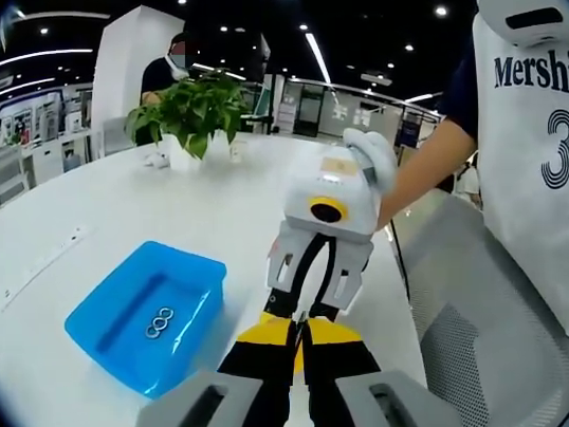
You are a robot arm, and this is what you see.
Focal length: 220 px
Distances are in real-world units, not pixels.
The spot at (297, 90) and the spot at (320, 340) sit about 6.5 metres from each other.
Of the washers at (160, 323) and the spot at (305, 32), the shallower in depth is the washers at (160, 323).
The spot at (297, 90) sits 5.6 metres from the camera.
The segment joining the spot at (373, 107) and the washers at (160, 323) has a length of 6.5 metres.
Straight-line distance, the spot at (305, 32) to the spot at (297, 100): 2.7 metres.
